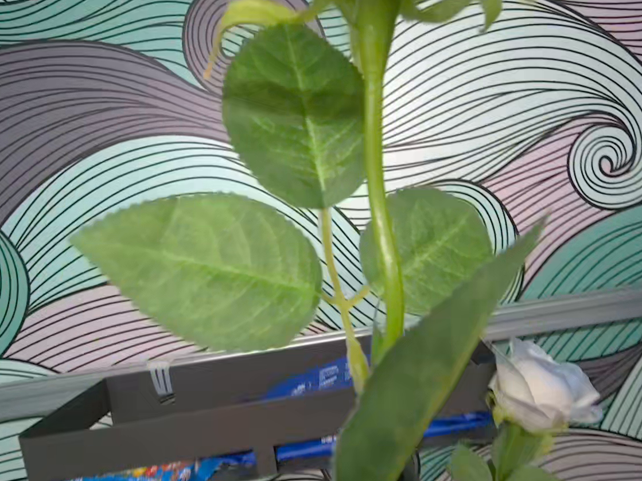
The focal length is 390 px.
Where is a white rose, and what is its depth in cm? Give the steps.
Location: (544, 392)
Edges: (525, 429), (558, 362)
Size in pixels = √((558 - 525)² + (429 - 362)²) = 75 px
Actual size ≈ 4.9 cm
Depth = focal length × actual size / size in pixels = 390 × 4.9 / 75 = 25.5 cm
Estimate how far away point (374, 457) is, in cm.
6.9
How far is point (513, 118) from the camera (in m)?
0.452
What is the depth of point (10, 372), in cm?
46.6
